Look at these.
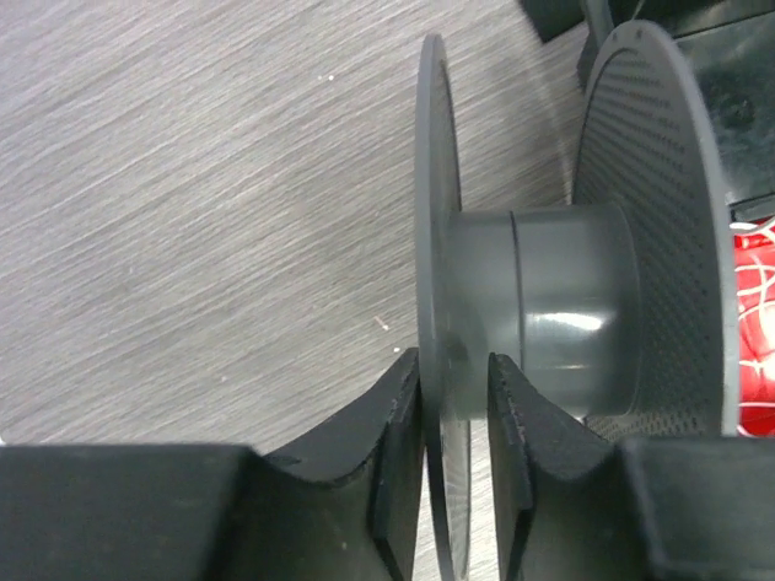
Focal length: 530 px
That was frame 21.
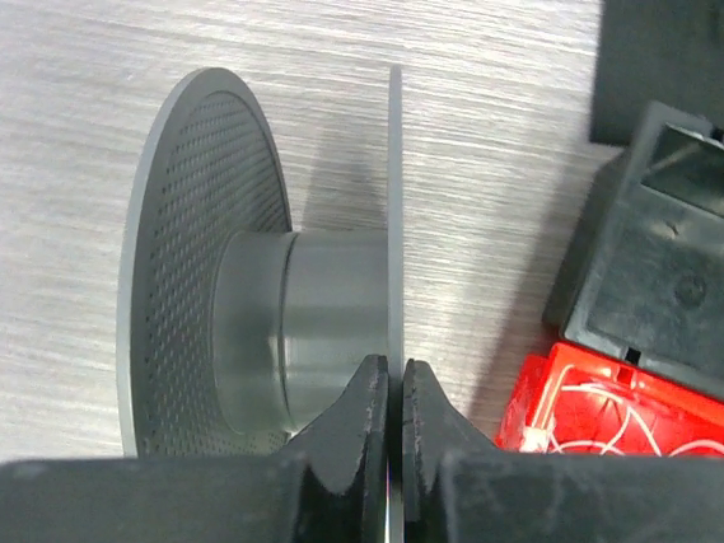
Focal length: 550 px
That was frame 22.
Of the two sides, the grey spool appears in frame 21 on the right.
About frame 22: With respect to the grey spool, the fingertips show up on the right side of the frame.
